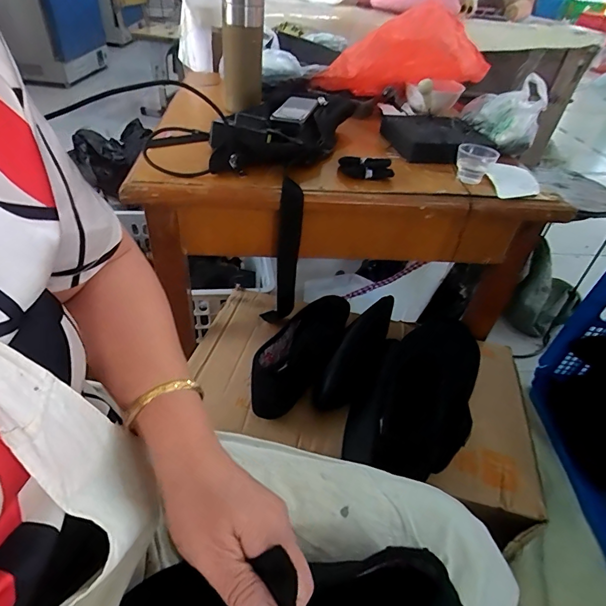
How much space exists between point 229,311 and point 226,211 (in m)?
0.27

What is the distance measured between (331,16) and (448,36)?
15.23 inches

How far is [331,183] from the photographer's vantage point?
556 millimetres

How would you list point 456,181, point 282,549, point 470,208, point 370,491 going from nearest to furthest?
1. point 282,549
2. point 370,491
3. point 470,208
4. point 456,181

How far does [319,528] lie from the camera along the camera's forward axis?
33.6 centimetres

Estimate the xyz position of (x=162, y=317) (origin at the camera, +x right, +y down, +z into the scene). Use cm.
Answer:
(-11.5, 1.2, 32.7)

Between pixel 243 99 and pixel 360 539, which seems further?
pixel 243 99

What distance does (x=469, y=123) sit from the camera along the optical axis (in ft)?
2.31

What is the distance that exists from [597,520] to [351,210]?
82.4 cm

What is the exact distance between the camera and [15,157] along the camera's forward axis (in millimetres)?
184

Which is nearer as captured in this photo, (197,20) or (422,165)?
(422,165)

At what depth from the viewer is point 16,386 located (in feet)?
0.56

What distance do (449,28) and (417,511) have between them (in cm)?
78.6

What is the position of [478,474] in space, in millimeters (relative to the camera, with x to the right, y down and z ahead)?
(242, 237, 549)

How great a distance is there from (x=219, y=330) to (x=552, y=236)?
4.420ft

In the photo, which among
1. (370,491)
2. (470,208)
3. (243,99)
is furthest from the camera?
(243,99)

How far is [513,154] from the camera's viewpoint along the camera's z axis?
0.68 m

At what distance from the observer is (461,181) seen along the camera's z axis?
593mm

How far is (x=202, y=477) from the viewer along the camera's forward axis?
0.25 m

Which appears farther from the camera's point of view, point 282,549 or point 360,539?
point 360,539

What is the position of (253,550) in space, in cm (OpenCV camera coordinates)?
(-3.0, 14.8, 23.8)

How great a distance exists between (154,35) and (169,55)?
0.402 feet

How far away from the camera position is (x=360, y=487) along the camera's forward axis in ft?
1.22
